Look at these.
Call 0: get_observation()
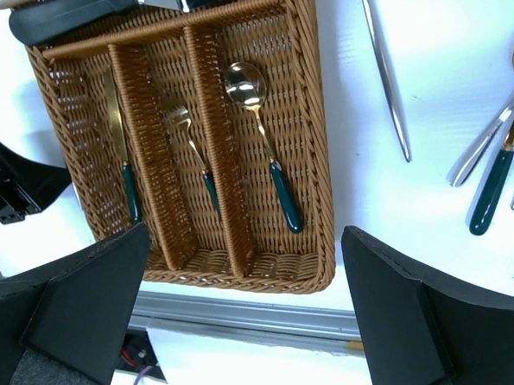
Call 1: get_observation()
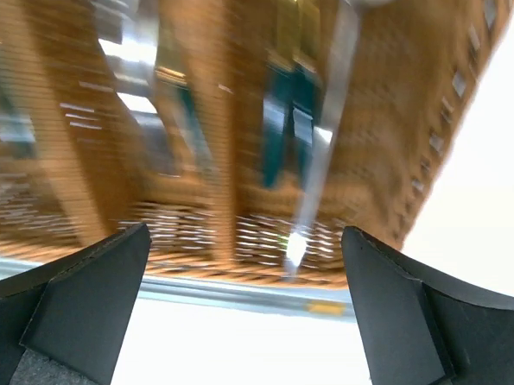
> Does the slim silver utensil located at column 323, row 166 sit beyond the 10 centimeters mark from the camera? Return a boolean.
true
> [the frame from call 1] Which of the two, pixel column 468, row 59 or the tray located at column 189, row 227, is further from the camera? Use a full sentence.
Depth comparison of pixel column 468, row 59 and the tray located at column 189, row 227: the farther is the tray located at column 189, row 227.
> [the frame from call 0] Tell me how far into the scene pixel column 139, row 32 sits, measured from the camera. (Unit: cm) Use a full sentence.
Along the camera's viewing axis, pixel column 139, row 32 is 29.5 centimeters out.
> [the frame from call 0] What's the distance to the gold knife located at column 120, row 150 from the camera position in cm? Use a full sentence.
From the lens, the gold knife located at column 120, row 150 is about 41.4 centimeters away.
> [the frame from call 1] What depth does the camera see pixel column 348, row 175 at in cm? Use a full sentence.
The scene depth at pixel column 348, row 175 is 23.1 centimeters.
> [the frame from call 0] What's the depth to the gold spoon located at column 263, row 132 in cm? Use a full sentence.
The range from the camera to the gold spoon located at column 263, row 132 is 34.4 centimeters.
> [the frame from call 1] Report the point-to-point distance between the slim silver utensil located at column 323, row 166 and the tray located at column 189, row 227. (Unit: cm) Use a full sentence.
As the crow flies, the slim silver utensil located at column 323, row 166 to the tray located at column 189, row 227 is 11.0 centimeters.
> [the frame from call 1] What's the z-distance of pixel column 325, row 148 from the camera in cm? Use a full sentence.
The range from the camera to pixel column 325, row 148 is 22.3 centimeters.
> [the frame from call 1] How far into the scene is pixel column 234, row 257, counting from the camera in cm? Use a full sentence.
The image puts pixel column 234, row 257 at a depth of 23.7 centimeters.
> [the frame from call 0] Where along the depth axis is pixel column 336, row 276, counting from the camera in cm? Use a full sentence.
Looking through the camera, pixel column 336, row 276 is about 39.7 centimeters away.
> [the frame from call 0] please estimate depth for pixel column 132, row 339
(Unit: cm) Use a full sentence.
The range from the camera to pixel column 132, row 339 is 57.1 centimeters.
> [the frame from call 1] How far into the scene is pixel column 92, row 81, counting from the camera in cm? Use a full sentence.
Pixel column 92, row 81 sits 19.8 centimeters from the camera.
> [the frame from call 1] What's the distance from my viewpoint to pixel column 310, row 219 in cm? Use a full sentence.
The distance between the camera and pixel column 310, row 219 comes out to 26.0 centimeters.
